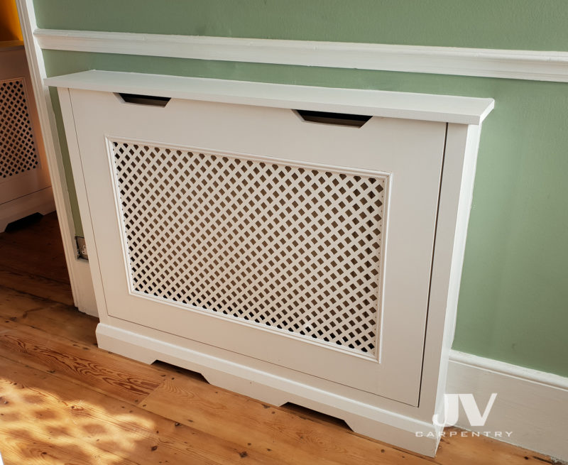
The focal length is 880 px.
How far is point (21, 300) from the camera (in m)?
3.104
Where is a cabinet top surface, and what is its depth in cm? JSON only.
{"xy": [286, 94], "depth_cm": 223.9}
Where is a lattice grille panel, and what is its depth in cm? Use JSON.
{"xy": [256, 239], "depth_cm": 242.0}
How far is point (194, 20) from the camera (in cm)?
242.2
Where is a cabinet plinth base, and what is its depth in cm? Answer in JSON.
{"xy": [275, 388], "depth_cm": 253.6}
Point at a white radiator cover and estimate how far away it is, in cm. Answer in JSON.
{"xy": [278, 238], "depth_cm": 237.5}
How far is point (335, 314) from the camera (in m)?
2.378
